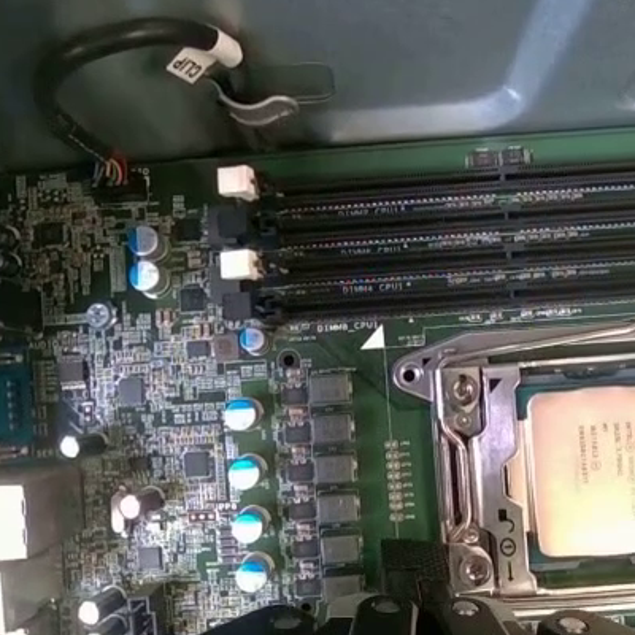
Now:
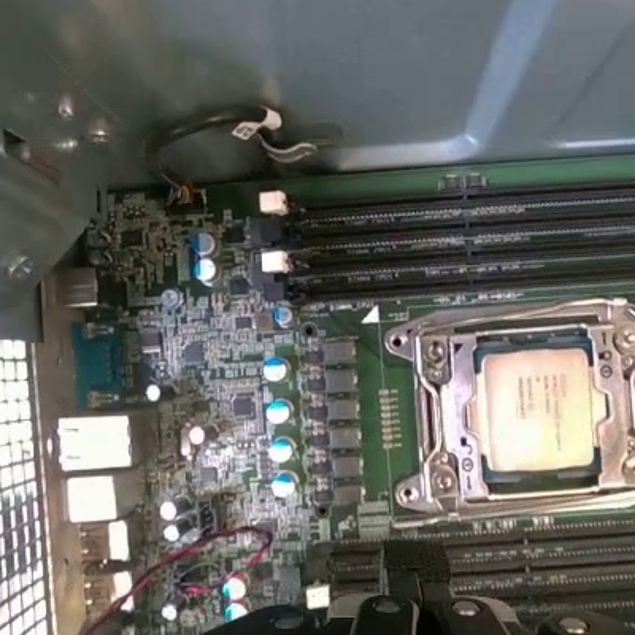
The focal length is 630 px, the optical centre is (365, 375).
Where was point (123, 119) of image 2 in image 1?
out of view
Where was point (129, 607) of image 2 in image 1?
out of view
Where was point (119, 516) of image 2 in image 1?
[13, 626]
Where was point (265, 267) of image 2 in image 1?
[227, 272]
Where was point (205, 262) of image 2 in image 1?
[145, 266]
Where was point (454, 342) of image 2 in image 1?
[489, 376]
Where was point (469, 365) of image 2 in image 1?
[509, 409]
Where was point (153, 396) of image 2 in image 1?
[69, 451]
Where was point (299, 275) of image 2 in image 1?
[274, 284]
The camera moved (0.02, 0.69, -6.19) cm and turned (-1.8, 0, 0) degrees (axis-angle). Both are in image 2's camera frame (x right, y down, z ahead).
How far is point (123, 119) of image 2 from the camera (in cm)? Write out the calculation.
Match in image 1: out of view, so can't triangulate
Depth by eye ≈ 17.2 cm
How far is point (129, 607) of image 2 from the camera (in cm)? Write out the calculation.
Match in image 1: out of view, so can't triangulate
Depth by eye ≈ 21.6 cm
